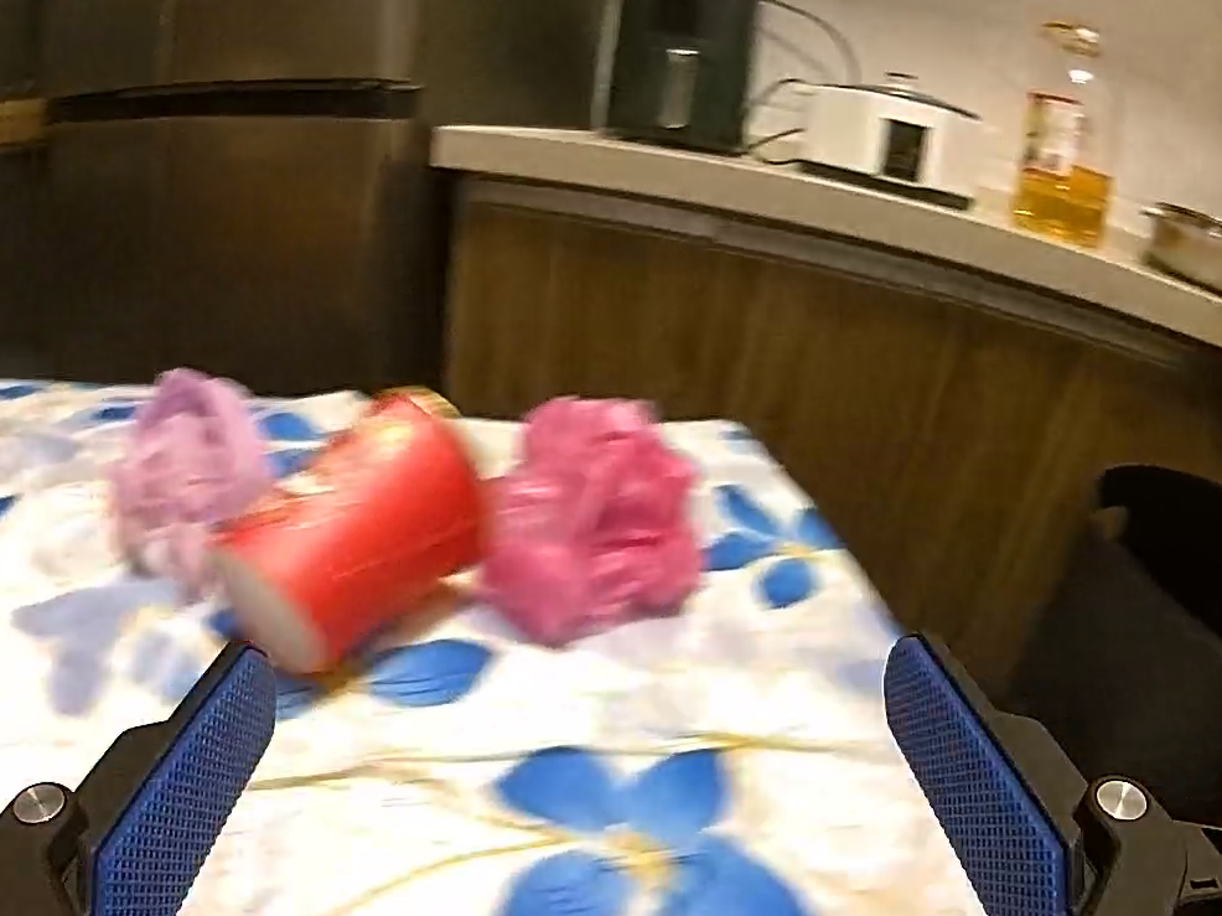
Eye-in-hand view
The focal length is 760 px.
Operator: Would the red paper cup located at (358, 534) make it through a 12 centimetres-wide passage?
Robot: yes
